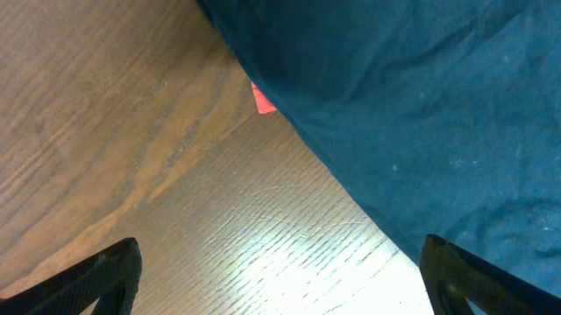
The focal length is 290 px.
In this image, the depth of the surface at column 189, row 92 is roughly 21.3 cm.
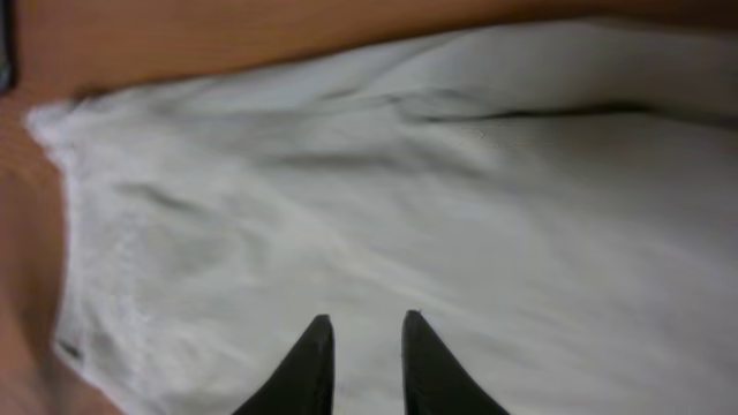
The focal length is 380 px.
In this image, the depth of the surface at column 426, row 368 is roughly 6.8 cm.
